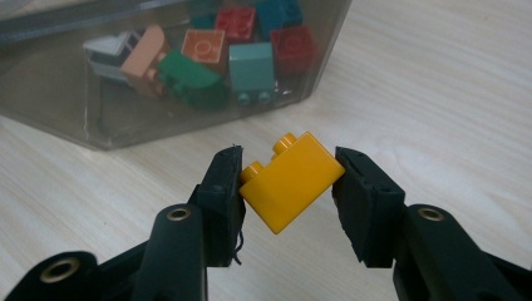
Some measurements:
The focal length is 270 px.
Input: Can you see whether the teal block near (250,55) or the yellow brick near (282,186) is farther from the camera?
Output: teal block
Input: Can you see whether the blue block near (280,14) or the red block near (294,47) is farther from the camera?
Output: red block
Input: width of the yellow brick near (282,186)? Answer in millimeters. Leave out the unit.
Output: 18
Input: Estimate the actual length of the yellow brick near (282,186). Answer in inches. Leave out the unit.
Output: 1.2
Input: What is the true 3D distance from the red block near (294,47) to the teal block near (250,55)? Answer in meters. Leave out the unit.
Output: 0.025
